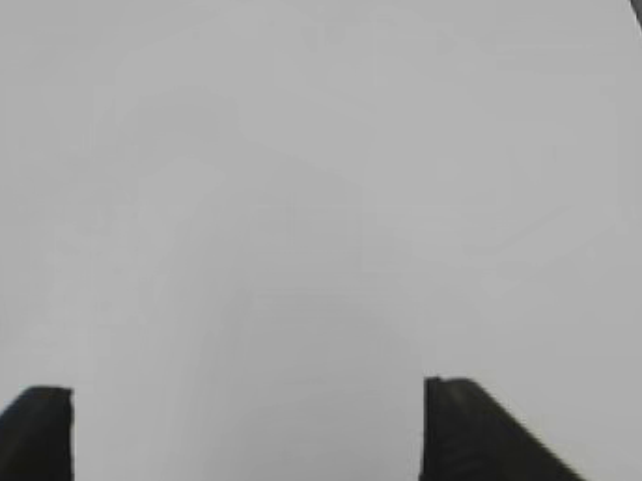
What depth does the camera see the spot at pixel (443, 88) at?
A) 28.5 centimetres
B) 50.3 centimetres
B
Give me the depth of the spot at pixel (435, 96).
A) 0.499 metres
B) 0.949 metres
A
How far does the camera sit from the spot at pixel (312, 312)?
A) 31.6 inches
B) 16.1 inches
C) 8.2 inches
B
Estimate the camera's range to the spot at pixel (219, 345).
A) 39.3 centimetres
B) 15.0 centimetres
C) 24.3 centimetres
A
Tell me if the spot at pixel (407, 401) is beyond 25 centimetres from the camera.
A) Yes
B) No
A
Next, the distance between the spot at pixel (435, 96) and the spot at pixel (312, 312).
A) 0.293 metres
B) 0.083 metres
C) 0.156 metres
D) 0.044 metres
C
